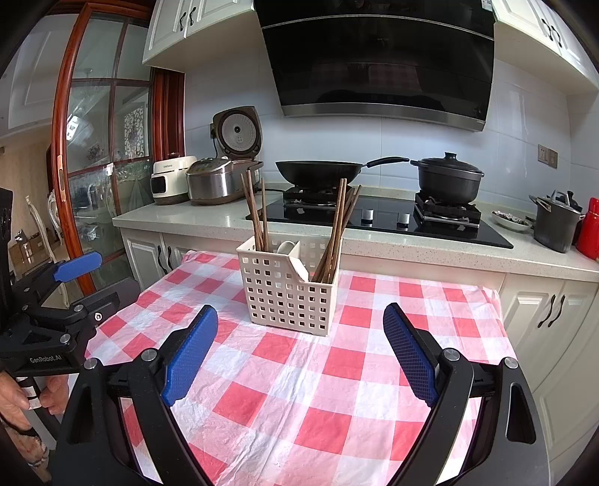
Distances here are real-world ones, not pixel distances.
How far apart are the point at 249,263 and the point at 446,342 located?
0.362 metres

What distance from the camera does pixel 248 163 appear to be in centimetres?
93.1

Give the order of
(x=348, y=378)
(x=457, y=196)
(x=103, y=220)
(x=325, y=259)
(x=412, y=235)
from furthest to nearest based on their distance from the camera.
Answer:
(x=103, y=220)
(x=457, y=196)
(x=412, y=235)
(x=325, y=259)
(x=348, y=378)

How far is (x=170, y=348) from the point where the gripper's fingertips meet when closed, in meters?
0.077

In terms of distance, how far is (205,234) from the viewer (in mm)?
660

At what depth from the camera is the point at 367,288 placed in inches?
19.70

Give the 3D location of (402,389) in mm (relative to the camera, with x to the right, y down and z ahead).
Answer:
(141, 197, 254)

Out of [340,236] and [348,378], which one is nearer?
[348,378]

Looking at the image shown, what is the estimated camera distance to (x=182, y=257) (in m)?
0.775

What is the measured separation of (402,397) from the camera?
24.1 cm

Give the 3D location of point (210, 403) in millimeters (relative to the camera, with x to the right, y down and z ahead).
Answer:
(-121, 209, 240)

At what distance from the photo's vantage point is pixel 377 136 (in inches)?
36.45

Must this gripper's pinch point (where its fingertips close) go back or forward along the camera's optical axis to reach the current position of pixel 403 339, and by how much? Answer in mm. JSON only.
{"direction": "back", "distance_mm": 44}

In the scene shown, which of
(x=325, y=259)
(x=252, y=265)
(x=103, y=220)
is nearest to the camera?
(x=252, y=265)

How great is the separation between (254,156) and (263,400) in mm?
1063

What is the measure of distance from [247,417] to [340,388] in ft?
0.427

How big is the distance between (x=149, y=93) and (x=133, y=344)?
1.518 meters

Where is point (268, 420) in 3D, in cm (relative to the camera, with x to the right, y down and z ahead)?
(-4.0, 21.4, 22.5)

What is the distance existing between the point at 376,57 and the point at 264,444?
1.080 meters

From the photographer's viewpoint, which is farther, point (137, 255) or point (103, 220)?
point (103, 220)

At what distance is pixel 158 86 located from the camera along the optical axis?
100.0 cm

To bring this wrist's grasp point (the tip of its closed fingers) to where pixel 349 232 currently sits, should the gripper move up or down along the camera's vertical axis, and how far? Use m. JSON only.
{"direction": "up", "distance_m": 0.073}

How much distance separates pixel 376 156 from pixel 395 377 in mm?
943

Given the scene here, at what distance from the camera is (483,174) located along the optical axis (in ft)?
1.851

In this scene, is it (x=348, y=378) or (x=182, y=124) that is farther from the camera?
(x=182, y=124)

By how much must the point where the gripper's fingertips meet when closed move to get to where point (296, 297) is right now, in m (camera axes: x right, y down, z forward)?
(-0.007, 0.039, 0.216)

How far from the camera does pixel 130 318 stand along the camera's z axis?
1.254ft
